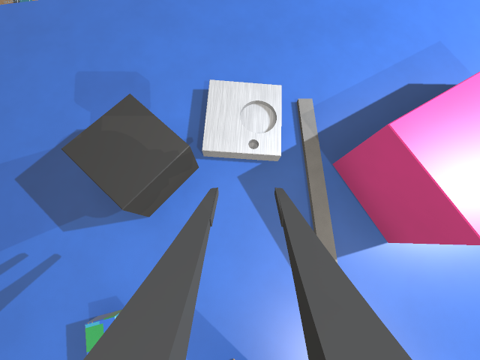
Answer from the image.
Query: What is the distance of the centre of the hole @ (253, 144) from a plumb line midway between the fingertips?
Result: Approx. 8.3 cm.
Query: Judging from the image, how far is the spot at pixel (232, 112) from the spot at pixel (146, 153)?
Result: Approx. 11.4 cm.
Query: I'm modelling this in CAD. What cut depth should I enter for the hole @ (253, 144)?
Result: Approx. 0.9 cm.
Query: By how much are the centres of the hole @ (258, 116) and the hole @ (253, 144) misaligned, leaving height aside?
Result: Approx. 3.6 cm.
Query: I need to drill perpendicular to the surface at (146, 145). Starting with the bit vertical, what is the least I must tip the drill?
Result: Approx. 0°.
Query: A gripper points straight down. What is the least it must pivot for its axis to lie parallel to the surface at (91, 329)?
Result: Approx. 90°.
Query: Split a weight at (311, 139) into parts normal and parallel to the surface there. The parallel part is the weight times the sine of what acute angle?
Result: Approx. 0°.
